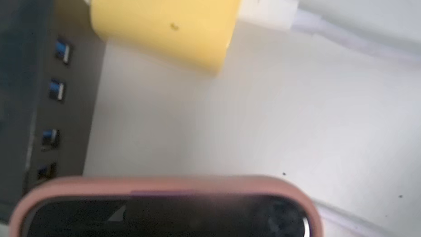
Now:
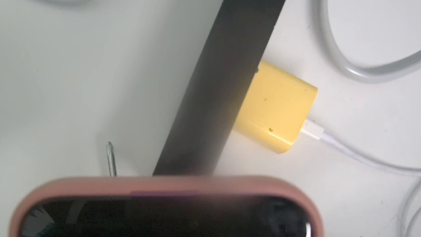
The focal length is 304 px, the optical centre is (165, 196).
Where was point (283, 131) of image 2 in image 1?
[203, 26]
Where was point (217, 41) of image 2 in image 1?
out of view
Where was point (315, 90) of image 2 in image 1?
out of view
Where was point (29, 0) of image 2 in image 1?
out of view
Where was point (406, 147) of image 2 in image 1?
out of view
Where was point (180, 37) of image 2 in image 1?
out of view
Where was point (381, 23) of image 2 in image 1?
out of view
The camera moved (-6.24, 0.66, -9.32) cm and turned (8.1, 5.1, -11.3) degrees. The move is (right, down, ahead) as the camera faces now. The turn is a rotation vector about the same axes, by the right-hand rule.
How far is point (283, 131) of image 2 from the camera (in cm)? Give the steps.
Same point in image 1: (203, 26)
Lens distortion: small, but non-square pixels can throw off triangulation
Depth by eye ≈ 18.7 cm
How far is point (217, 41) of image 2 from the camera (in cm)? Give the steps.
Same point in image 1: out of view, so can't triangulate
Depth by eye ≈ 16.1 cm
